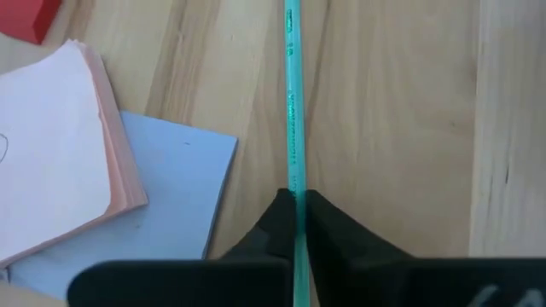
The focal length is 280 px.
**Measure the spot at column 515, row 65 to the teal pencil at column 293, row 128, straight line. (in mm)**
roughly 94 mm

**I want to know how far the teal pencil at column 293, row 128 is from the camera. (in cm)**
Around 10.9 cm.

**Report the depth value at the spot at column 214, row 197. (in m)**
0.107 m, roughly.

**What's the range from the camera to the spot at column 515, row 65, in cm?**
11.1 cm.

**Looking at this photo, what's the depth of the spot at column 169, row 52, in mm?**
117 mm, roughly.

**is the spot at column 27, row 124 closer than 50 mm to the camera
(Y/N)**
N

